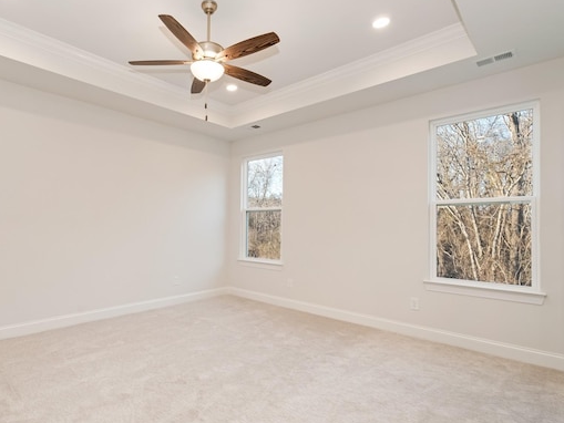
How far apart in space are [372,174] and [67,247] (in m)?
3.79

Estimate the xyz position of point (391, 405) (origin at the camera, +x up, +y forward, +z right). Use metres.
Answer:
(-1.31, 2.38, 0.73)

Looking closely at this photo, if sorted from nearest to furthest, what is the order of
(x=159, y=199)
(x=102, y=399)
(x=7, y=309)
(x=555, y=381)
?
(x=102, y=399) → (x=555, y=381) → (x=7, y=309) → (x=159, y=199)

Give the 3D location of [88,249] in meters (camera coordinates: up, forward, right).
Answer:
(-0.47, 4.04, -2.42)

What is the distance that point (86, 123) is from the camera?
4.04m

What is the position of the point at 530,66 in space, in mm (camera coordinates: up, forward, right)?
(1338, 3302, 2275)

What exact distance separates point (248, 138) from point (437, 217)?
3.20 metres

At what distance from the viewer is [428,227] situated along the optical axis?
3.83 meters

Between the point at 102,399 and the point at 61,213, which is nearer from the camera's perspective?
the point at 102,399

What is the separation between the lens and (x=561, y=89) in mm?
3166

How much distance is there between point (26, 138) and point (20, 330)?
2.07 meters

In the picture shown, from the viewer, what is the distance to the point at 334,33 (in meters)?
3.24

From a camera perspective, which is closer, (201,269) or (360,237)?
(360,237)

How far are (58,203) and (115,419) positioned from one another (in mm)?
2738

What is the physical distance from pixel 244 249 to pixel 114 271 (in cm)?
212

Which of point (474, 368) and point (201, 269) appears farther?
point (201, 269)

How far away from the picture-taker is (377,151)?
13.9 feet

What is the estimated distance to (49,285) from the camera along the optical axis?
145 inches

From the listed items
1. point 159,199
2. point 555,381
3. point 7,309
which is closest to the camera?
point 555,381

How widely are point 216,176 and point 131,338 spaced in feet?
9.88

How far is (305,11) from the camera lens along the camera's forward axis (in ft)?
9.52

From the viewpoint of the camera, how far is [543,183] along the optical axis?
10.6 ft

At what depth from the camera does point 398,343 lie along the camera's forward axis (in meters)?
3.60
